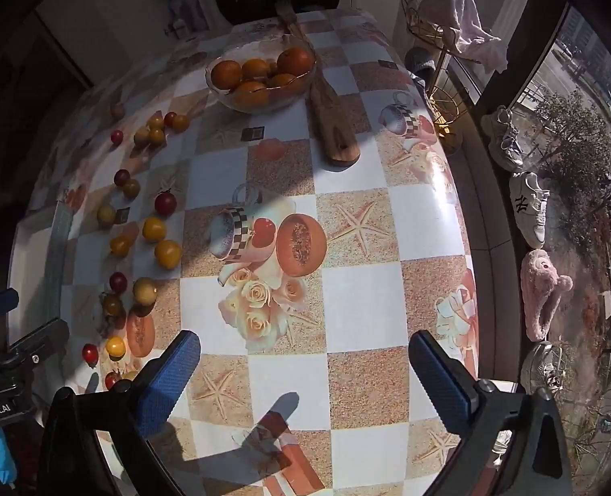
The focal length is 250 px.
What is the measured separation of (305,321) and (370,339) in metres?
0.054

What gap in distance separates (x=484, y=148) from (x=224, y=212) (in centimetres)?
93.9

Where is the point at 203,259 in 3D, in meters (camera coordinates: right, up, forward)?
(-0.096, -0.010, 0.219)

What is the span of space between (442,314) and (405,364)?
51 millimetres

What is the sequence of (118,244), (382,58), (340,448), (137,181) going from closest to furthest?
(340,448)
(118,244)
(137,181)
(382,58)

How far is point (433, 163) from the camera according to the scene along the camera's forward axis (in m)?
0.225

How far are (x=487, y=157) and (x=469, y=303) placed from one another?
0.826 m

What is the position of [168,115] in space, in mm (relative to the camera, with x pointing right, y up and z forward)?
(-195, 193, 280)

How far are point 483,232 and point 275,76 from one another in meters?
0.847

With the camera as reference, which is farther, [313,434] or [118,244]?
[118,244]

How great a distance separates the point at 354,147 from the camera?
0.239 metres

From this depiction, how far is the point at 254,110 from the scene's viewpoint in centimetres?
26.0

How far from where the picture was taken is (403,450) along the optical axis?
142mm

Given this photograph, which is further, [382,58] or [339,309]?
[382,58]

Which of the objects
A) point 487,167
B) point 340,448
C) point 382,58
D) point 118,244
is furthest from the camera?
point 487,167

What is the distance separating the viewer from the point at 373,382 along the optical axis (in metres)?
0.170

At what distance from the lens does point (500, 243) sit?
0.647 meters

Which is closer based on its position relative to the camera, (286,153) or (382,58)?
(286,153)

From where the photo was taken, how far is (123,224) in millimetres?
245

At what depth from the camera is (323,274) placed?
20.4cm

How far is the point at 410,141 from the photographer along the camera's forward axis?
23.8cm

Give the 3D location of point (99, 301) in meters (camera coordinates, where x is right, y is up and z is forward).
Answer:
(-0.246, -0.059, 0.215)

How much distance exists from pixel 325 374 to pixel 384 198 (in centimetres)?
16.3
